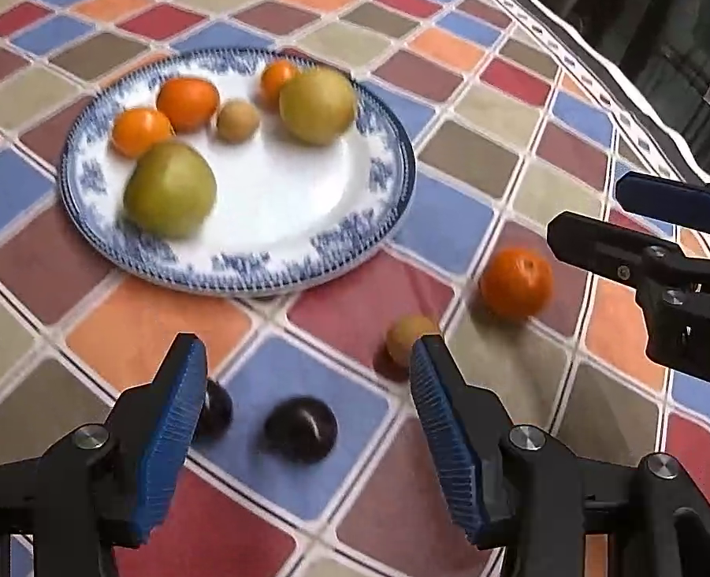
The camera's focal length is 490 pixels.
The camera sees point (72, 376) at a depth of 19.1 centimeters.
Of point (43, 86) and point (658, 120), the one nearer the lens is point (43, 86).
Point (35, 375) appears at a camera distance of 18.6 centimeters.
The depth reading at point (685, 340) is 10.7 centimeters.
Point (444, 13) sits 48.0 centimeters from the camera.
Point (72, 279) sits 21.7 centimeters from the camera.
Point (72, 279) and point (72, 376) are 5.4 centimeters apart.
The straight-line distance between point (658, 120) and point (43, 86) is 61.2 centimeters.
